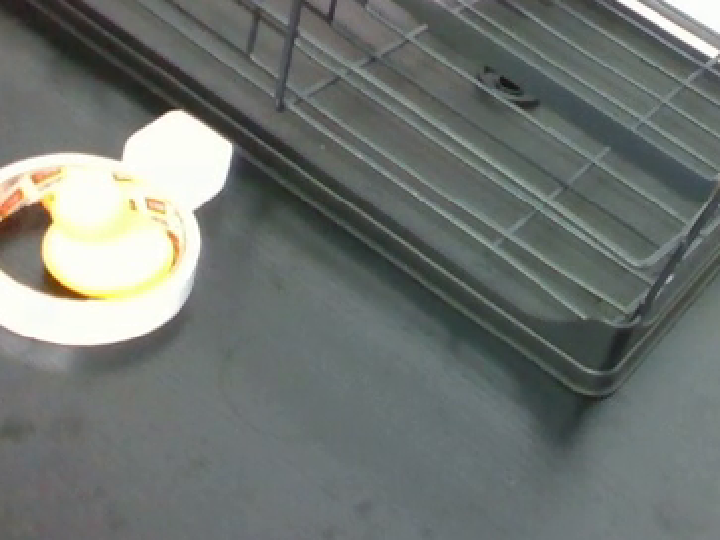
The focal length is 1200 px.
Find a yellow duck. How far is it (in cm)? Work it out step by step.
Pixel: (106, 251)
Edge pixels: (49, 192), (146, 289)
Span in pixels = sqrt((146 - 49)^2 + (289 - 192)^2) = 137 px
Actual span ≈ 5.5 cm
Depth = focal length * actual span / span in pixels = 1200 * 5.5 / 137 = 48.2 cm
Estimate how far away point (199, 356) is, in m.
0.503
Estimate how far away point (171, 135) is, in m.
0.548
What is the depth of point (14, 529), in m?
0.426
